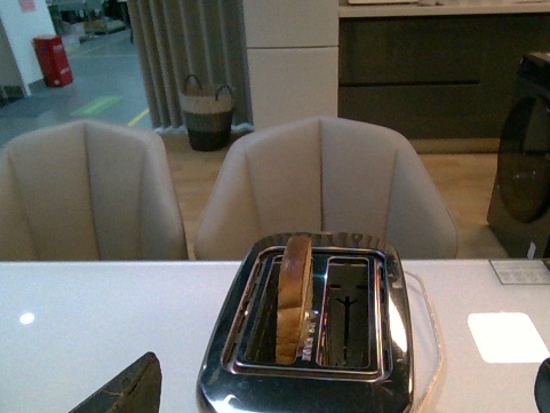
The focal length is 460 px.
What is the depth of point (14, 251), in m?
0.94
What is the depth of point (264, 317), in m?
0.37
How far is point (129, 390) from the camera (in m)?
0.08
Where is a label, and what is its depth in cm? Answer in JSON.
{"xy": [537, 272], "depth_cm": 74.4}
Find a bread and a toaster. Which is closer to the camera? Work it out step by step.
Bread: pixel (295, 292), depth: about 34.7 cm
Toaster: pixel (310, 390), depth: about 29.8 cm
Comparison: 29.8 < 34.7
Closer to the camera: toaster
